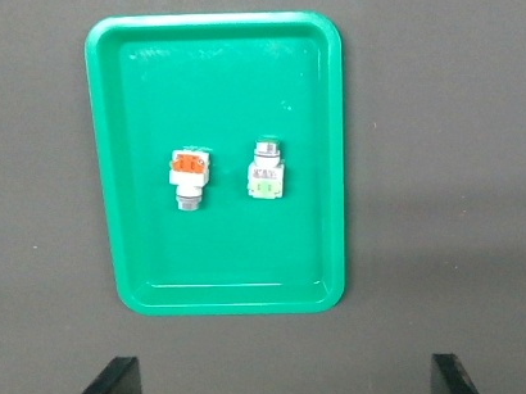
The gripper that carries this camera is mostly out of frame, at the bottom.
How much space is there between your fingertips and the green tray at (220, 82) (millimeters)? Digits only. 433
